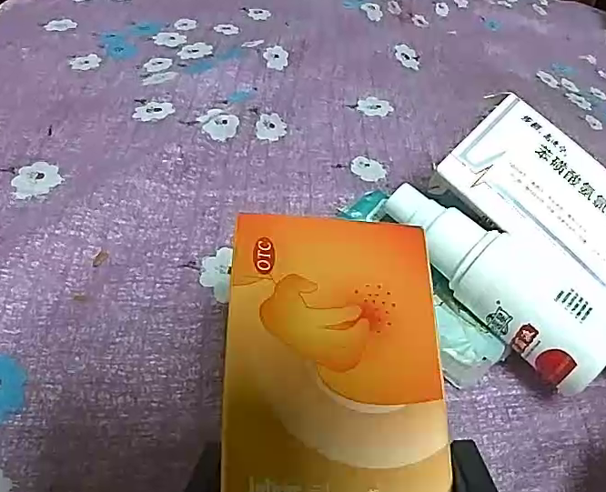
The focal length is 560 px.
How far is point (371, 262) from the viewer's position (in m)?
0.128

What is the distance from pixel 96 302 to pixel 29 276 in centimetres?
3.0

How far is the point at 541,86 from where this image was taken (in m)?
0.423

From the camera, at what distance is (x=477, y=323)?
0.188 m

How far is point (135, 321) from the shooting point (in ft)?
0.606

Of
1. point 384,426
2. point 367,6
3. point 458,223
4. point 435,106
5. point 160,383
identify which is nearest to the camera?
point 384,426

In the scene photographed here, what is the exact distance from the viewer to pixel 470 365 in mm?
177

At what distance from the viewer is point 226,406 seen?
0.334ft

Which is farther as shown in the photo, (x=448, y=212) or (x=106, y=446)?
(x=448, y=212)

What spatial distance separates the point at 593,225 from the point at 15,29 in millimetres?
379

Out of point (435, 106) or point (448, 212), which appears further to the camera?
point (435, 106)

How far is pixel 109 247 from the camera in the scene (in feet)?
0.682

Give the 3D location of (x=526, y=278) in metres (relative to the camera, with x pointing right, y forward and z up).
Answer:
(0.074, 0.176, -0.010)

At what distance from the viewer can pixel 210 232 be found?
0.732ft

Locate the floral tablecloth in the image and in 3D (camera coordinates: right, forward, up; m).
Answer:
(55, 270), at (-0.092, 0.194, -0.007)

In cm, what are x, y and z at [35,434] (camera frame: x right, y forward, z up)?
(-8.1, 14.7, -5.4)

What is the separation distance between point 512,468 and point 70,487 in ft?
0.455

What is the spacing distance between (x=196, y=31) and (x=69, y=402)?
298 millimetres
